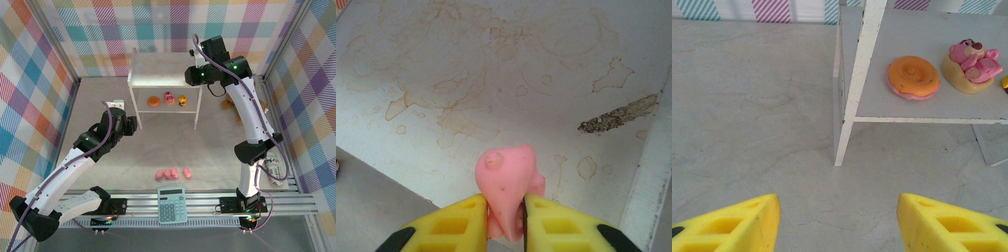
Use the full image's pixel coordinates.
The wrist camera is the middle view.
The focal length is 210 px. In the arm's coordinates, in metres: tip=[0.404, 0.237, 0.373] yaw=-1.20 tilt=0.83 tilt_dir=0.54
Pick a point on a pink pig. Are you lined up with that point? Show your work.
Pink pig: pixel (506, 191)
Going straight down, the gripper lands at: (505, 204)
Offset right in the image ≈ 0.004 m
Offset up in the image ≈ 0.004 m
Image right, in the arm's axes = (cos(yaw), sin(yaw)) = (cos(-1.20), sin(-1.20)) = (0.362, -0.932)
Image up, in the arm's axes = (-sin(yaw), cos(yaw)) = (0.932, 0.362)
Move = offset right * image right + offset up * image up = 0.004 * (0.362, -0.932) + 0.004 * (0.932, 0.362) = (0.005, -0.002) m
New position = tip + move = (0.404, 0.237) + (0.005, -0.002) = (0.409, 0.235) m
Length of the move = sqrt(0.005^2 + (-0.002)^2) = 0.005 m
Lined up (within 0.02 m)? 0.005 < 0.02, so yes
